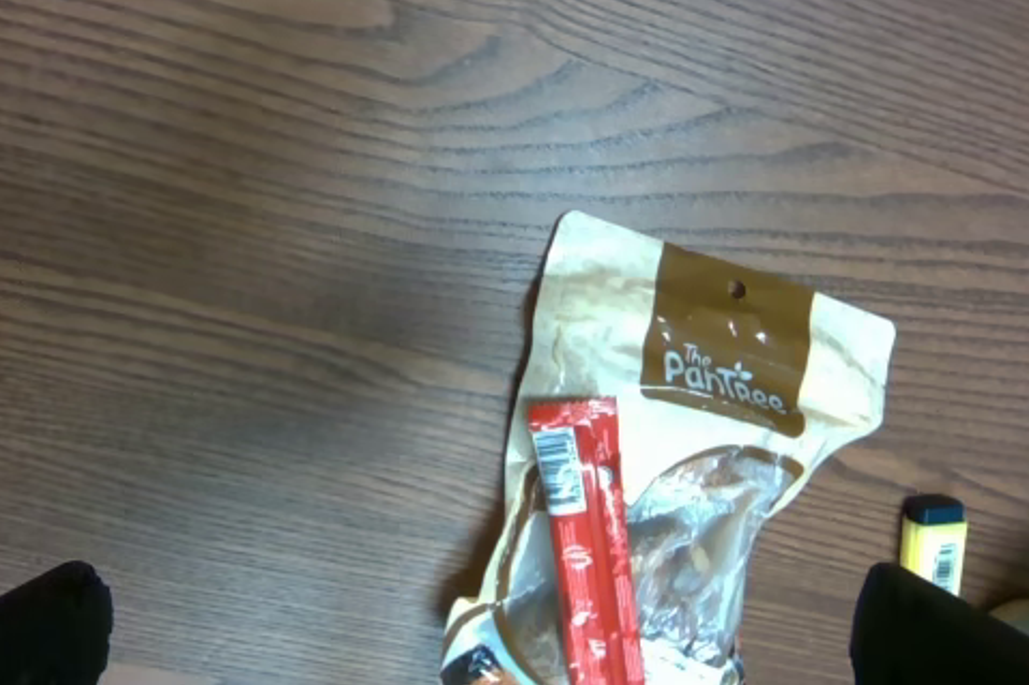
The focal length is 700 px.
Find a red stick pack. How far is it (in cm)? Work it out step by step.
Location: (576, 430)
Edge pixels: (558, 562), (628, 555)
Size in the image = sqrt((628 - 558)^2 + (562 - 555)^2) = 70 px
Physical size: about 2.7 cm
Distance from the camera = focal length * physical size / size in the image = 700 * 2.7 / 70 = 27.0 cm
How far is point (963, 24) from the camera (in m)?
0.271
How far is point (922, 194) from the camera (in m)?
0.285
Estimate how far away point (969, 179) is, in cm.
28.6
